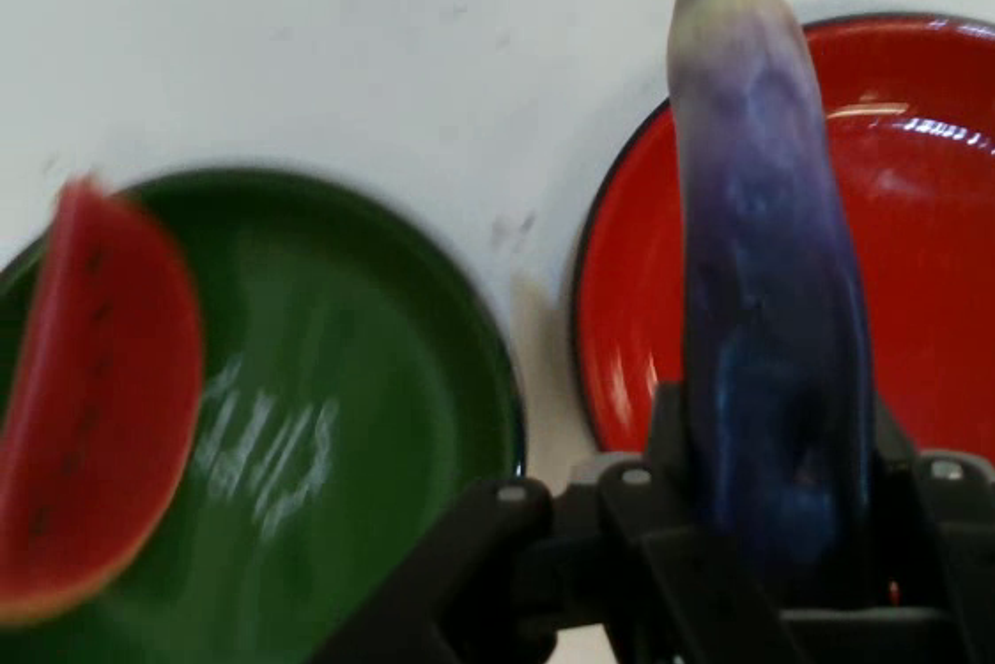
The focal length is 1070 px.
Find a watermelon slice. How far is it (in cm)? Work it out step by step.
Position in the image: (89, 413)
Opposite edges: (60, 613), (144, 210)
Apparent size = sqrt((144 - 60)**2 + (613 - 210)**2) = 412 px
True size ~ 13.9 cm
Distance = focal length * true size / apparent size = 1070 * 13.9 / 412 = 36.1 cm
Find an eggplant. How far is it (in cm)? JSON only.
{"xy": [767, 271], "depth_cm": 14.8}
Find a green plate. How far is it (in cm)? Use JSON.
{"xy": [354, 413], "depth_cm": 40.6}
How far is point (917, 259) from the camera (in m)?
0.415
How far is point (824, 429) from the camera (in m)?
0.144
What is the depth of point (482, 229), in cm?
42.9
